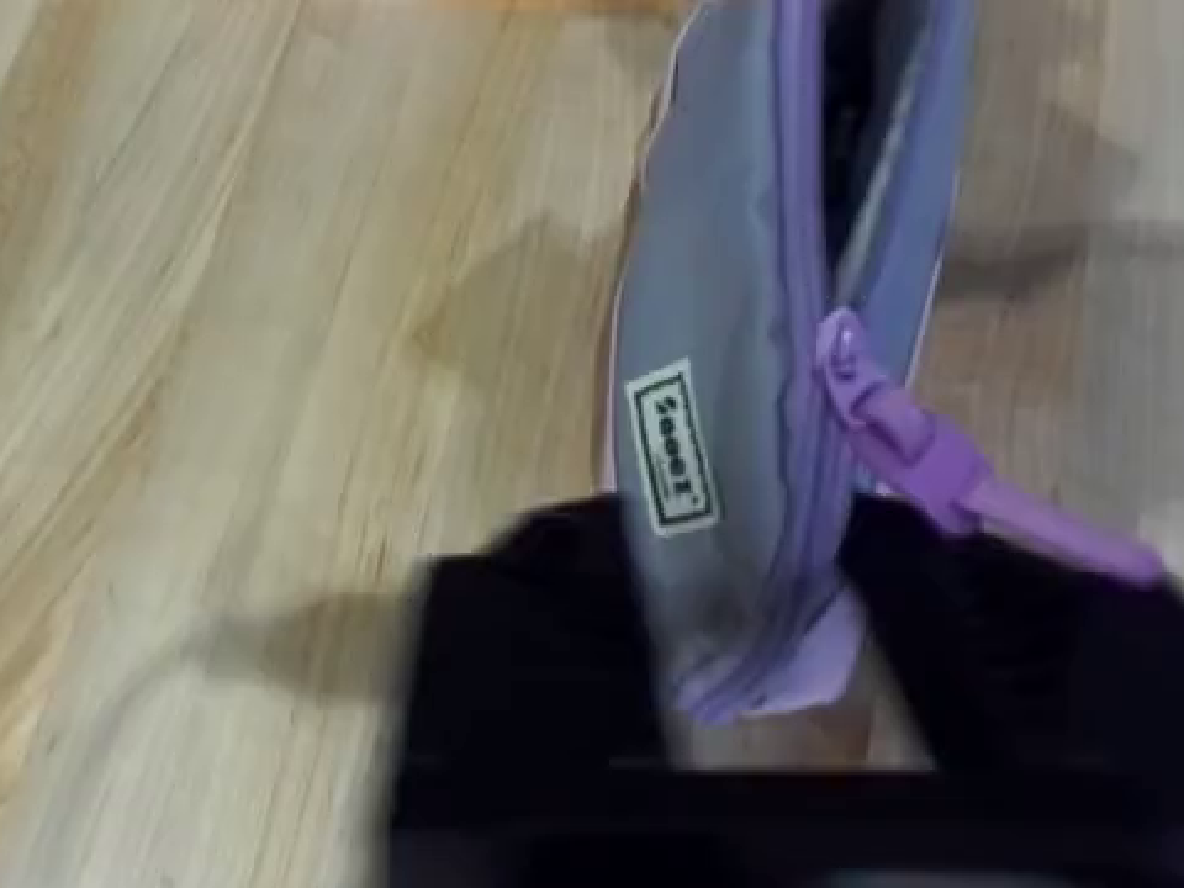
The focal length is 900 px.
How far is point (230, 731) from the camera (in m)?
0.253
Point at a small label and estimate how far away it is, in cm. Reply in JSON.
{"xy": [669, 445], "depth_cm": 21.7}
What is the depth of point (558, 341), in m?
0.282
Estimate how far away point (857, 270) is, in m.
0.199
